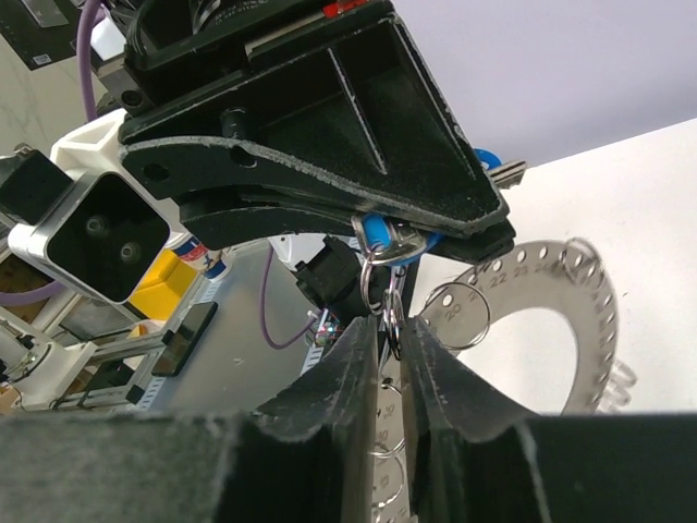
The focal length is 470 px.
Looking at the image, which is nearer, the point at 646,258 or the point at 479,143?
the point at 646,258

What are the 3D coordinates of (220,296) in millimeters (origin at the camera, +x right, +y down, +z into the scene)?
(-260, 73, 994)

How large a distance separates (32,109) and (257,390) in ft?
6.85

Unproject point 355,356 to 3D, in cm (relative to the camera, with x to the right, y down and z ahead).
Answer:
(0.2, 2.1, 10.4)

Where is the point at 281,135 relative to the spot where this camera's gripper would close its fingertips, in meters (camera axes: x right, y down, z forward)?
(-0.035, -0.061, 0.010)

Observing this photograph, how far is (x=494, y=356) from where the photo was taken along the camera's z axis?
51.5 cm

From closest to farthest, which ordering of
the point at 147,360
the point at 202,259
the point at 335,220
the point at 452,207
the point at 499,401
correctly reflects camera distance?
the point at 499,401
the point at 452,207
the point at 335,220
the point at 147,360
the point at 202,259

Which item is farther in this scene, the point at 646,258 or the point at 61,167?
the point at 646,258

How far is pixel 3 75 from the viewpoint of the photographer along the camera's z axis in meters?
2.09

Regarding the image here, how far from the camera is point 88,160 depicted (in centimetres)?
18.9

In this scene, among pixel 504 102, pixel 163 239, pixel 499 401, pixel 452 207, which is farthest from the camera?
pixel 504 102

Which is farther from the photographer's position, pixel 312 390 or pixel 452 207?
pixel 452 207

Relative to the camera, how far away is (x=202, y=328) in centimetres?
92.8

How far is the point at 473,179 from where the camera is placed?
12.7cm

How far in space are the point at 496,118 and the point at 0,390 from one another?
1114 mm

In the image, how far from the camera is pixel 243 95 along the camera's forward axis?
15.8 cm

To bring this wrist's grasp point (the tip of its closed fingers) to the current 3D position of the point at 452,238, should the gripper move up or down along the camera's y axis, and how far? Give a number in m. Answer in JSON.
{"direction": "up", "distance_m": 0.026}

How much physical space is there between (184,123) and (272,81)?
3.2 cm

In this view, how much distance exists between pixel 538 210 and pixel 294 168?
574 millimetres

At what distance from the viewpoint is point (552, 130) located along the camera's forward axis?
28.91 inches

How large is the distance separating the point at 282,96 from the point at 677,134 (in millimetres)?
649

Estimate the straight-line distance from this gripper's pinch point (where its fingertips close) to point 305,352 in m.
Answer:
0.58

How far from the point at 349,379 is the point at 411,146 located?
7.6 centimetres

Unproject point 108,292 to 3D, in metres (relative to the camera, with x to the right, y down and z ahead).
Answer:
(-0.098, 0.013, 0.201)

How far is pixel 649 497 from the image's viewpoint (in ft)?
0.09

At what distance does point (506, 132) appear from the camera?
2.494ft

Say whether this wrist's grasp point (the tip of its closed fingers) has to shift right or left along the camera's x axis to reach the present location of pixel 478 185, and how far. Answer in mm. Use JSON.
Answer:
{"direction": "right", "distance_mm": 22}
